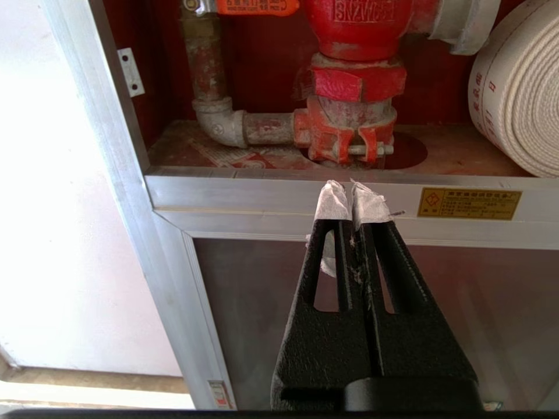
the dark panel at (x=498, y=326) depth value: 45.3 cm
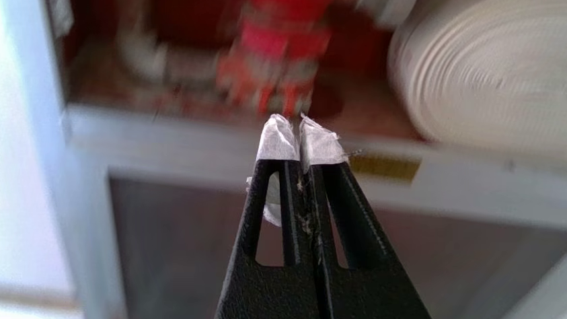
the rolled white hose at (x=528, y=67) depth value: 43.4 cm
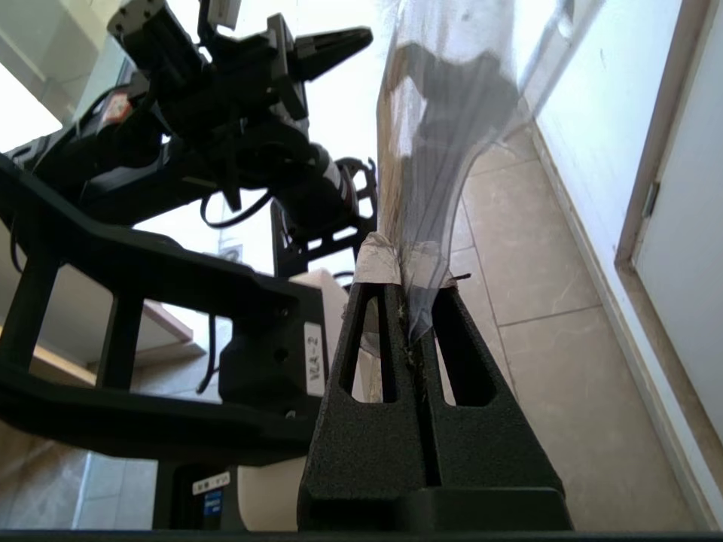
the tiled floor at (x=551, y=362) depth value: 135.6 cm
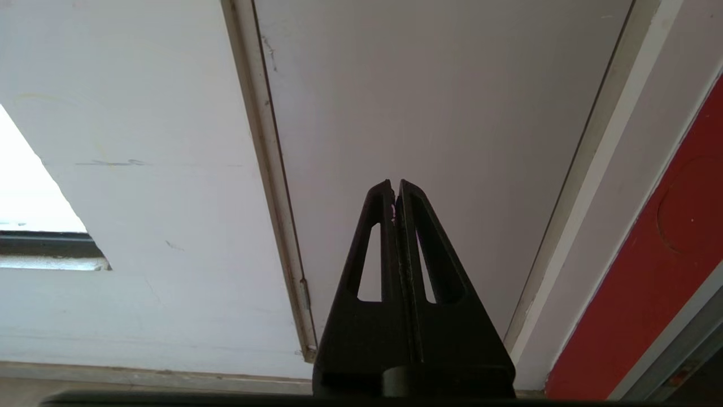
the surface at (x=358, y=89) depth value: 58.1 cm
